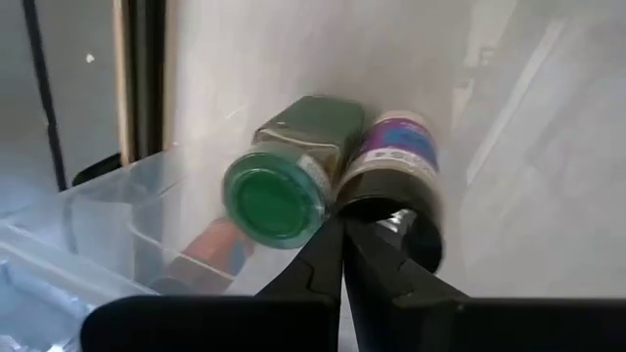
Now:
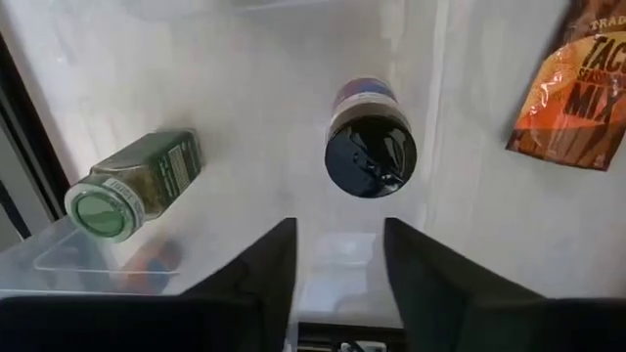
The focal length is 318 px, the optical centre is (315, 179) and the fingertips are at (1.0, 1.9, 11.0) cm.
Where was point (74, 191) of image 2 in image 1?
[248, 163]
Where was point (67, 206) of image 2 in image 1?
[228, 178]
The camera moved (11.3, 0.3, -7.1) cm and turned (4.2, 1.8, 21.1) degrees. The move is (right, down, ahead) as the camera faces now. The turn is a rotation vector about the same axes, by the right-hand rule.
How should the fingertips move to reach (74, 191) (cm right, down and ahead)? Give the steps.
In image 1: (248, 163)
Lens distortion: small
Corrected for the turn = (248, 163) rotated by (-4.2, -1.8, -21.1) degrees = (241, 213)
Disparity in x = 241 - 74 = 167 px
Pixels from centre = 241 - 315 = -74 px
Depth = (focal length × move right - pixels from centre × move ahead) / disparity = (318 × 11.3 - (-74) × (-7.1)) / 167 = (3593.4 - 525.4) / 167 = 3068 / 167 = 18.4 cm
Right of the camera = (x - centre x) × depth / focal length = (74 - 315) × 18.4 / 318 = -13.9 cm
Down from the camera = (y - centre y) × depth / focal length = (191 - 179) × 18.4 / 318 = 0.7 cm
Offset = (right, down, depth) - fingertips = (-13.9, 0.7, 18.4) - (1.0, 1.9, 11.0) = (-14.9, -1.2, 7.4) cm
Would the fingertips close on that exact spot? no
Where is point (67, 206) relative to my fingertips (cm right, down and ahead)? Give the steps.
In image 1: (228, 178)
Lens distortion: small
Corrected for the turn = (228, 178) rotated by (-4.2, -1.8, -21.1) degrees = (227, 235)
Disparity in x = 227 - 67 = 160 px
Pixels from centre = 227 - 315 = -88 px
Depth = (focal length × move right - pixels from centre × move ahead) / disparity = (318 × 11.3 - (-88) × (-7.1)) / 160 = (3593.4 - 624.8) / 160 = 2968.6 / 160 = 18.6 cm
Right of the camera ≈ -14.7 cm
Down from the camera ≈ 1.6 cm
Offset = (right, down, depth) - fingertips = (-14.7, 1.6, 18.6) - (1.0, 1.9, 11.0) = (-15.7, -0.3, 7.6) cm
Would the fingertips close on that exact spot? no
